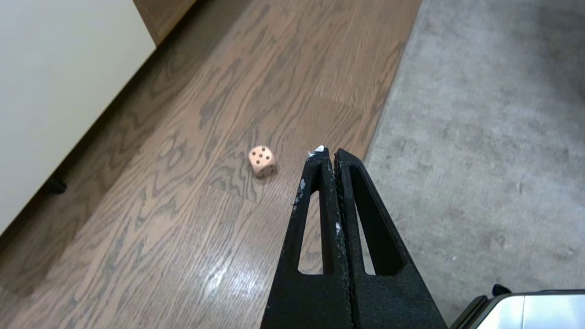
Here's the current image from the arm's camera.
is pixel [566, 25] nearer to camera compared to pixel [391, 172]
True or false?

False

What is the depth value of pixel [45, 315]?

672 millimeters

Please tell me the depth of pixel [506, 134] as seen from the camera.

785 millimeters

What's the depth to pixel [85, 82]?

661 millimeters

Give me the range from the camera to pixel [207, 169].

784 millimeters

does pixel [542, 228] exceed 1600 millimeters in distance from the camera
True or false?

False

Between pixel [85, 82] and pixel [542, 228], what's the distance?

890 millimeters

